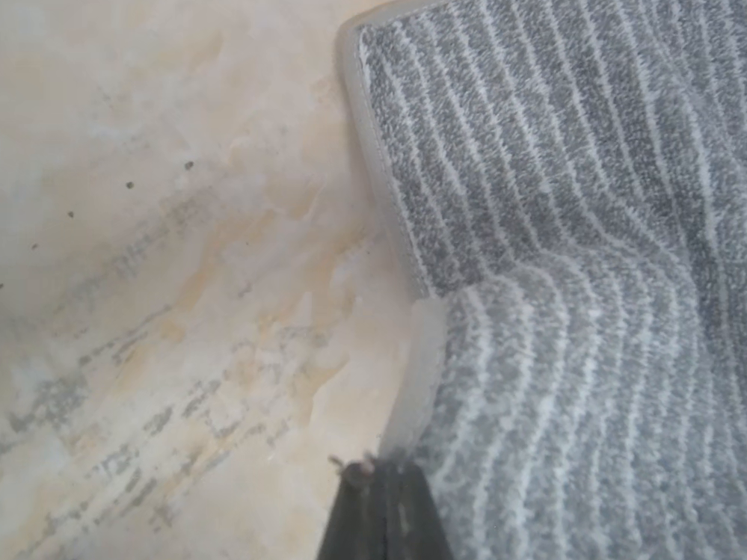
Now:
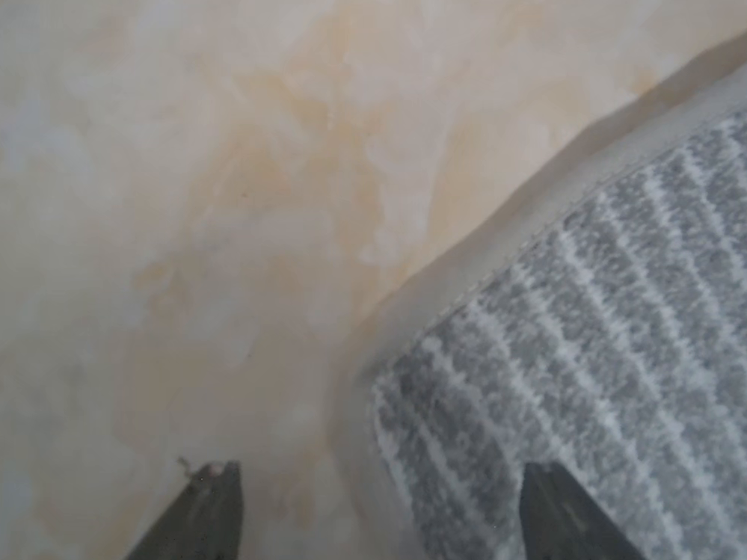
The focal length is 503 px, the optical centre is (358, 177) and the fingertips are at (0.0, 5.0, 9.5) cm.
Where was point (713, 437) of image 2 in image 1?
[542, 119]
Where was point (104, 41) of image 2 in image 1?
out of view
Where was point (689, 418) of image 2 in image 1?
[529, 105]
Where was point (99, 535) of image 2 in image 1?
[294, 205]
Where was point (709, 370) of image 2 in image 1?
[548, 85]
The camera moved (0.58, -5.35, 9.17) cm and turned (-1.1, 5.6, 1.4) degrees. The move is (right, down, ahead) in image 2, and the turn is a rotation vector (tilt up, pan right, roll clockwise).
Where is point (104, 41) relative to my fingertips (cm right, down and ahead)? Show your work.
Match in image 1: out of view, so can't triangulate
Estimated depth ≈ 10.4 cm
Right of the camera ≈ -5.3 cm
Down from the camera ≈ -2.6 cm
Offset = (right, down, depth) − fingertips = (-5.3, -2.6, 10.4) − (0.0, 5.0, 9.5) = (-5.3, -7.6, 0.9) cm
If I closed now, would that point be between the fingertips? no
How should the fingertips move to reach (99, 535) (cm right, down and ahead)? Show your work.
Match in image 1: (294, 205)
Lens distortion: small
Without the rotation = (294, 205) rotated by (1.1, -5.6, -1.4) degrees = (244, 198)
Shift in y = 198 − 535 = -337 px
Pixels from centre = 198 − 177 = 21 px
Depth = (focal length × move down − pixels from centre × move ahead) ÷ shift = (503 × (-5.35) − 21 × 9.17) ÷ (-337) = (-2691.05 − 192.57) ÷ (-337) = -2883.62 ÷ (-337) = 8.6 cm
Right of the camera ≈ -4.4 cm
Down from the camera ≈ 5.7 cm
Offset = (right, down, depth) − fingertips = (-4.4, 5.7, 8.6) − (0.0, 5.0, 9.5) = (-4.4, 0.7, -0.9) cm
If I closed now, would that point be between the fingertips? maybe
